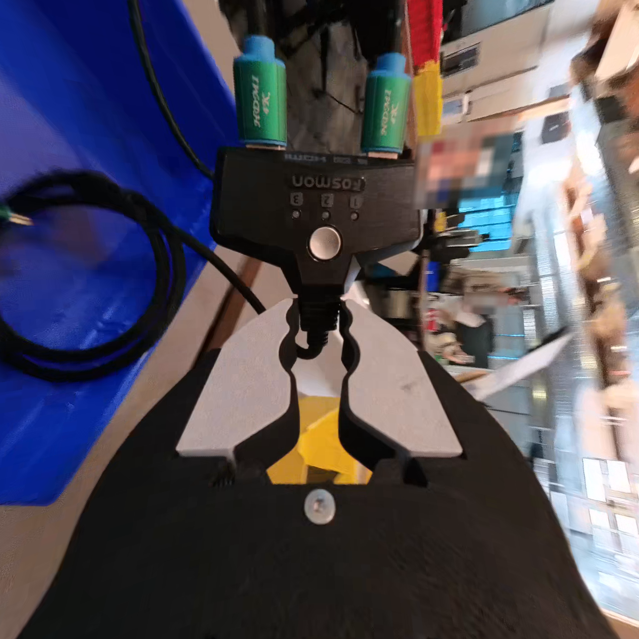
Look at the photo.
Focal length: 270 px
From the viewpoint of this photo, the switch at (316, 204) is 0.118 metres away.
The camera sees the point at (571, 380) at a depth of 4.510 metres.
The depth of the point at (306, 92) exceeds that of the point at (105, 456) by 1.659 metres.
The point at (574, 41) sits 4.960 metres from the camera.
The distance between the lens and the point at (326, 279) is 0.123 metres.
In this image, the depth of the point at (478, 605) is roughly 0.039 metres.
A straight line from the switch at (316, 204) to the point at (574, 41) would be 8.466 metres long.
